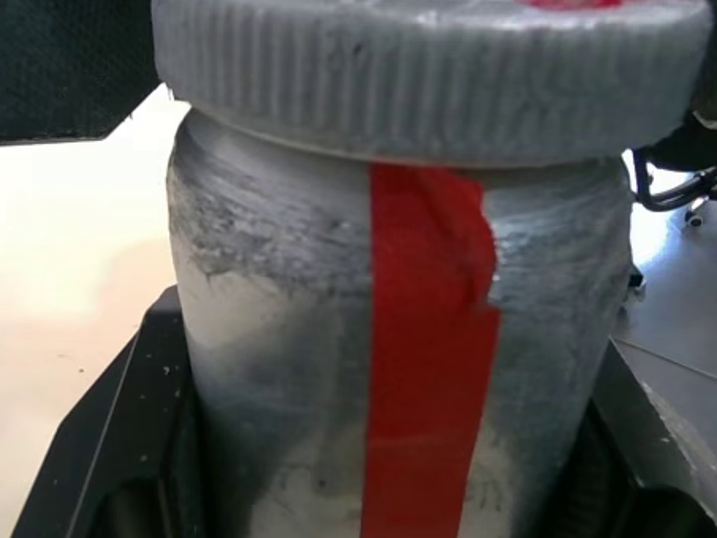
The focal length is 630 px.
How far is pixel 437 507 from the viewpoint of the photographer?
62mm

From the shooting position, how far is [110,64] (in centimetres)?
7.0

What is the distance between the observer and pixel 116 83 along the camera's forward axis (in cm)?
7.1

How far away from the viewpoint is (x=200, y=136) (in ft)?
0.188

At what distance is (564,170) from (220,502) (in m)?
0.050

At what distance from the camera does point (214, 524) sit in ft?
0.236

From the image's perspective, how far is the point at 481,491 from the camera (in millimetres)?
62

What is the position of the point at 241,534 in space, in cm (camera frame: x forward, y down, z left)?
(6.8, 2.9, 1.3)

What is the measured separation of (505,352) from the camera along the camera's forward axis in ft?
0.186

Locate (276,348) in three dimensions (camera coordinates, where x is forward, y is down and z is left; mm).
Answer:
(56, 7, 7)

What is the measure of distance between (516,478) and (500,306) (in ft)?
0.063

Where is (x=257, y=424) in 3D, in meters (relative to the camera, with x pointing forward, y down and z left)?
(0.060, 0.015, 0.010)

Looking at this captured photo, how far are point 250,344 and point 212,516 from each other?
27 mm

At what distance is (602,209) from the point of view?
0.059 m

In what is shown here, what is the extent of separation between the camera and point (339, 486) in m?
0.060

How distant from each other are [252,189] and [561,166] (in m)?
0.027

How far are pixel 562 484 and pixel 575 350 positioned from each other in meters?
0.018
